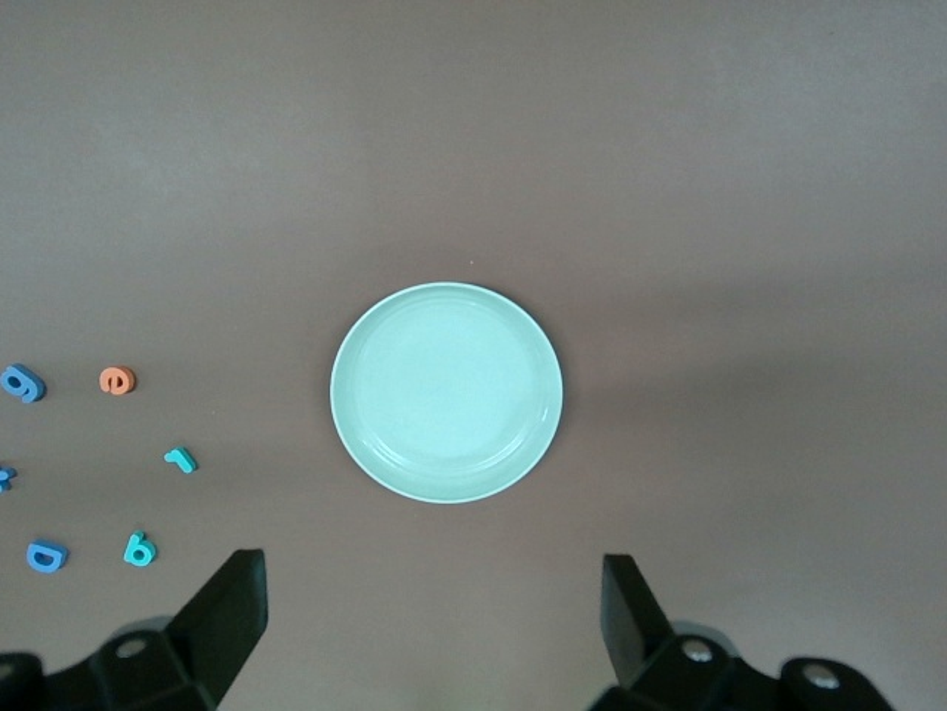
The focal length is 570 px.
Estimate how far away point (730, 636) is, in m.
0.585
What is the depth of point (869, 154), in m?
0.464
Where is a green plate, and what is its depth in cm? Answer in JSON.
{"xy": [446, 393], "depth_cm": 51.0}
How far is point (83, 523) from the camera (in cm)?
54.6
